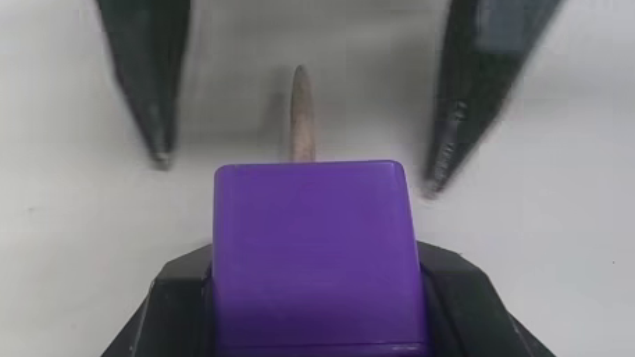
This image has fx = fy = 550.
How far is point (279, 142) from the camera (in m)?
0.112
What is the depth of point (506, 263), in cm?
9.8
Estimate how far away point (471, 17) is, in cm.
8.8
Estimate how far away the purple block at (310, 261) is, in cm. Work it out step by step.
Real span ≈ 2.8 cm
Opposite edges: (213, 265), (417, 258)
Apparent span = √((417 - 213)² + (265 - 258)²) = 204 px
Distance from the camera = focal length · real span / apparent span = 550 · 2.8 / 204 = 7.5 cm
